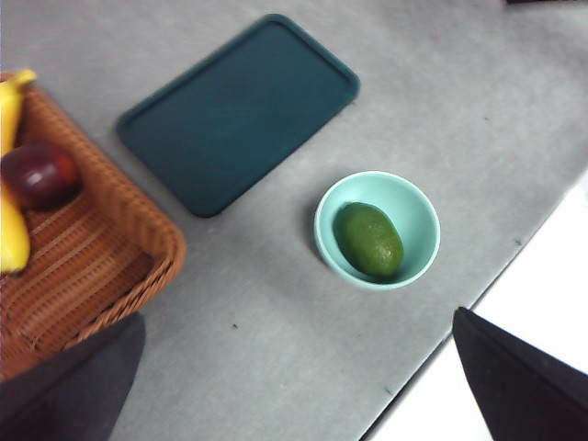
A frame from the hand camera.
Operator: Hey, how wide's the avocado?
Robot: Close to 5.7 cm.
Operator: Estimate the physical length of the avocado from the picture.
Robot: It's about 8.2 cm long.
